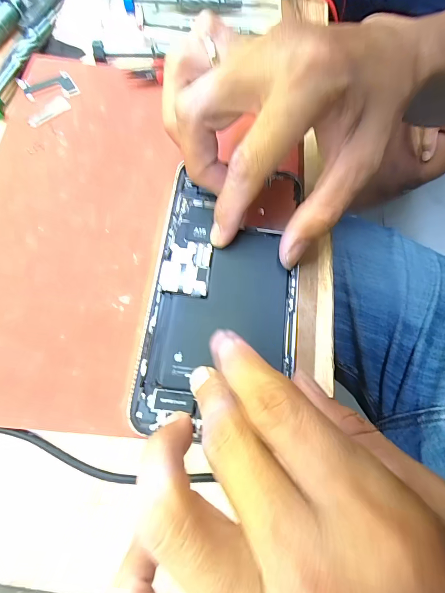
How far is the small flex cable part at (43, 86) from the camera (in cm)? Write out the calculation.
Opposite edges: (23, 91), (74, 82)
True size across the view: about 3.6 cm
Apparent size = sqrt((74 - 23)^2 + (91 - 82)^2) = 52 px
Focal length: about 320 px
Distance from the camera = focal length * true size / apparent size = 320 * 3.6 / 52 = 22.2 cm
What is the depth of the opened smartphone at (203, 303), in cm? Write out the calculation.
Opposite edges: (185, 172), (134, 430)
True size across the view: about 14.2 cm
Apparent size = sqrt((185 - 134)^2 + (430 - 172)^2) = 263 px
Distance from the camera = focal length * true size / apparent size = 320 * 14.2 / 263 = 17.3 cm
